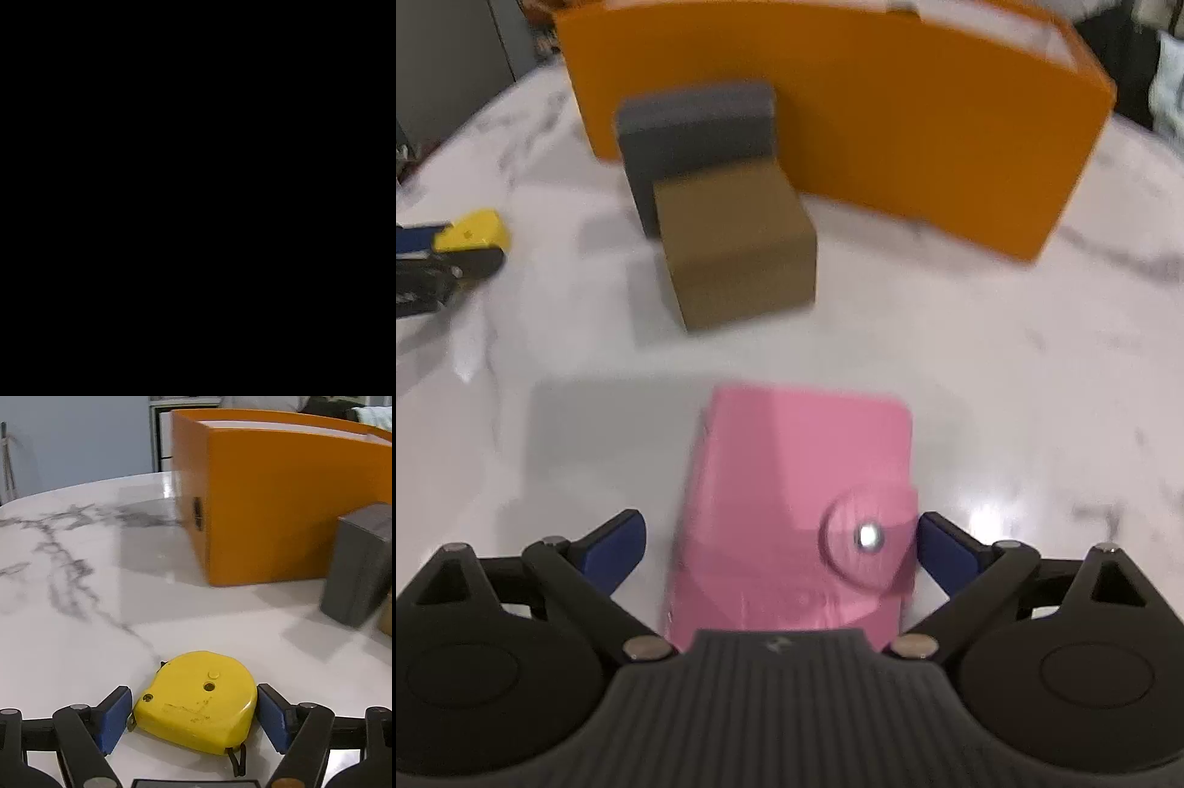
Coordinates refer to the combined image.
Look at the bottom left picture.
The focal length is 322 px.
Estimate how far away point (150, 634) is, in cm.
20.7
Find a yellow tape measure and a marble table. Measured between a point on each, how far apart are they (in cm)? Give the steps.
Yellow tape measure: at (196, 703), depth ~ 13.7 cm
Marble table: at (46, 595), depth ~ 24.2 cm
Gap in the image plane ~ 13.4 cm
Depth gap = 24.2 - 13.7 = 10.5 cm
Straight-line distance = sqrt(gap in the image plane**2 + depth gap**2) = sqrt(13.4**2 + 10.5**2) = 17.0 cm
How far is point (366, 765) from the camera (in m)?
0.061
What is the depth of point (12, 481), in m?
1.397
